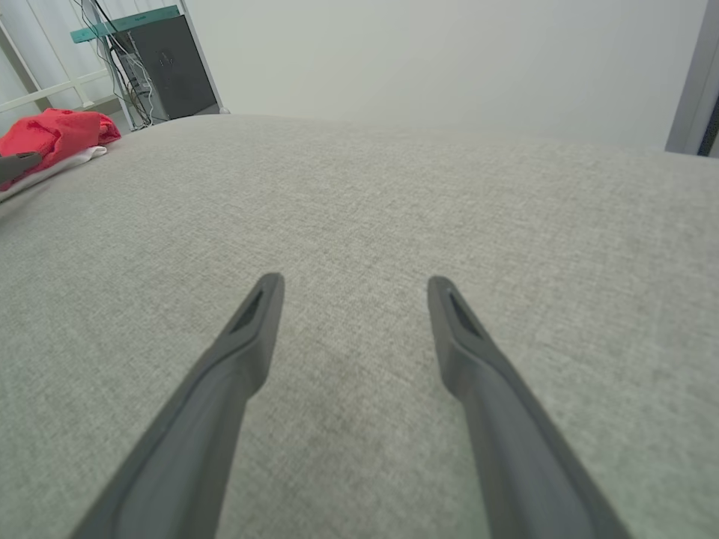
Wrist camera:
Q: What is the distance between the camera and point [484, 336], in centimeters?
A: 8.3
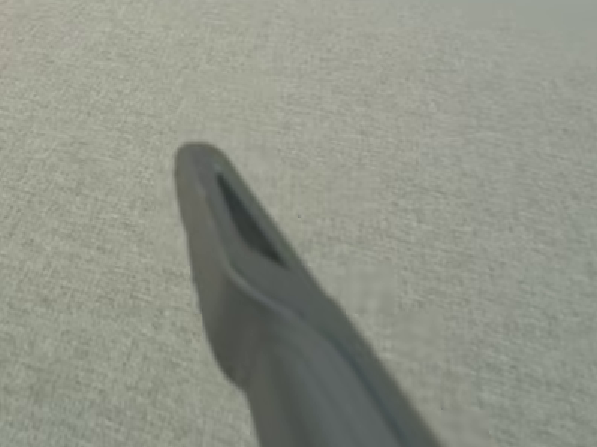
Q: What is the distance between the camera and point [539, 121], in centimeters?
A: 33.7
